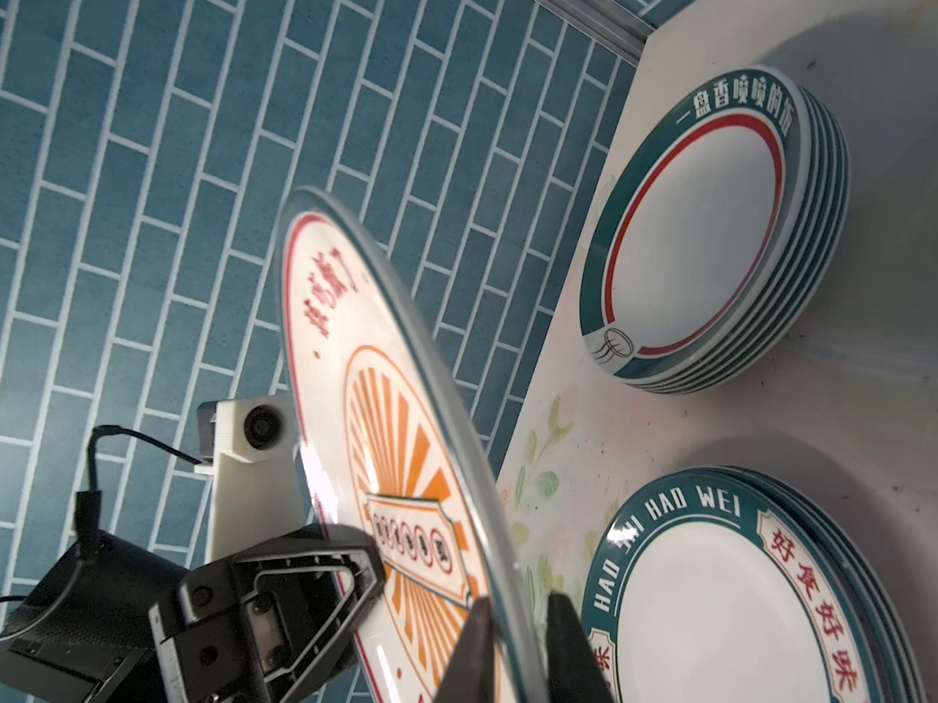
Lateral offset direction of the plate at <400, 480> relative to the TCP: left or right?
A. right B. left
B. left
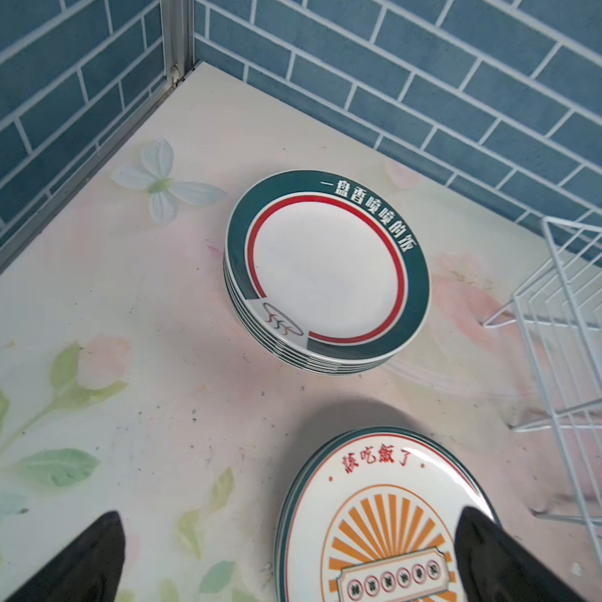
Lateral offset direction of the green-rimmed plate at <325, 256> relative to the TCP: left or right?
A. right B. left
A. right
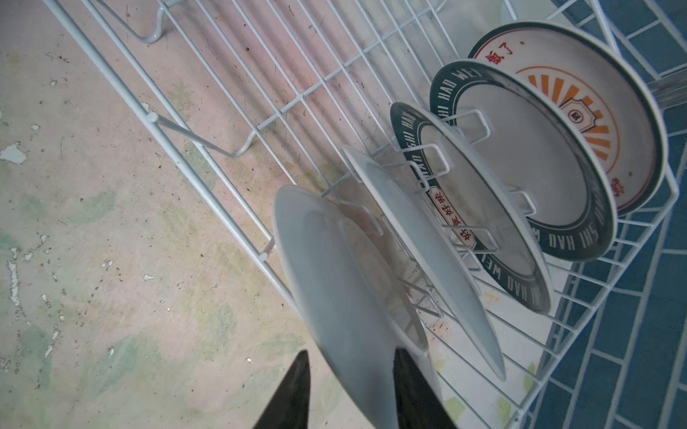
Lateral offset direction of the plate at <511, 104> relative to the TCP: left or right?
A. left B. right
B. right
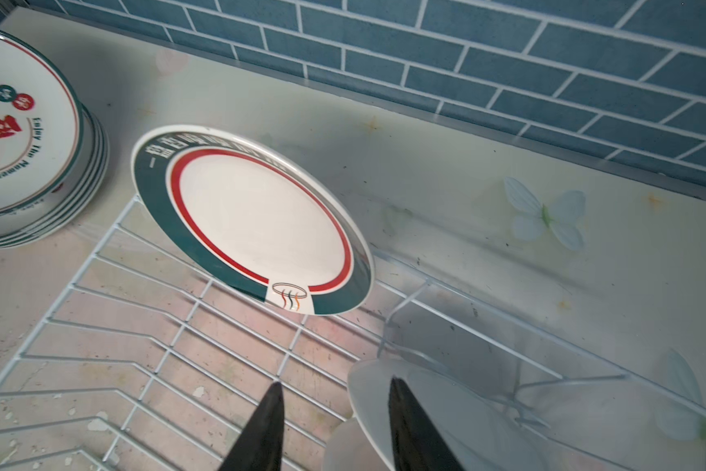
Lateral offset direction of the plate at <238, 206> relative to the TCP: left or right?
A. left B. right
A. left
